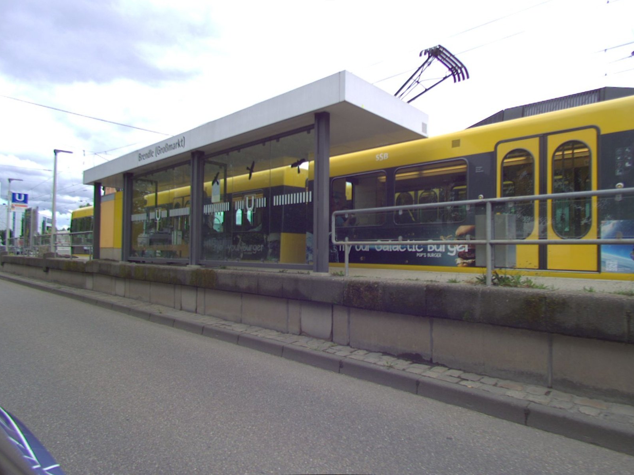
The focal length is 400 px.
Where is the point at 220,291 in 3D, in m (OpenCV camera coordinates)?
(-1.71, 0.93, 7.10)

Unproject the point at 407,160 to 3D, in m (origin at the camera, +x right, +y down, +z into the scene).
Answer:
(1.74, -1.45, 7.54)

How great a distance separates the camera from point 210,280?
7.24 m

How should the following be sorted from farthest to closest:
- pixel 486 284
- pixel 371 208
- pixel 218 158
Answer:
pixel 218 158, pixel 371 208, pixel 486 284

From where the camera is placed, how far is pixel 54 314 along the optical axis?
30.0 feet

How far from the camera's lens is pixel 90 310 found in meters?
9.55

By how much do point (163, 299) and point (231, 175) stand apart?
12.1 ft

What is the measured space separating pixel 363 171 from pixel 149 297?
5634 mm

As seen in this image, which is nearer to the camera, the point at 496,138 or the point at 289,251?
the point at 496,138

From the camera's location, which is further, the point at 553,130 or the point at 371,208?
the point at 553,130

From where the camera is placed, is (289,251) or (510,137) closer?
(510,137)

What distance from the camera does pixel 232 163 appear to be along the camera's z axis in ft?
30.1

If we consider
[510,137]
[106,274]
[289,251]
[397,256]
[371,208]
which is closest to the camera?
[371,208]

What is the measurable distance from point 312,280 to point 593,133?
4.44 m

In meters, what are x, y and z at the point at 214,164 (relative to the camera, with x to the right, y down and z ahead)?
(-2.19, -1.52, 8.60)

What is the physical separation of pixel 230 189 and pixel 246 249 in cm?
198

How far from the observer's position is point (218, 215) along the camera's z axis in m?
8.76

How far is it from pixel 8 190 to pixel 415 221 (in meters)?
23.4

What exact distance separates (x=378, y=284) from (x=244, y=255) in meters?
6.86

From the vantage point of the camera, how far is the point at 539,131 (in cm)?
595

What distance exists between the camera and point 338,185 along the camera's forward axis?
30.2 ft

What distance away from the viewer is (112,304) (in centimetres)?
953

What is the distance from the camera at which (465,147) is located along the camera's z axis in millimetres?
6760
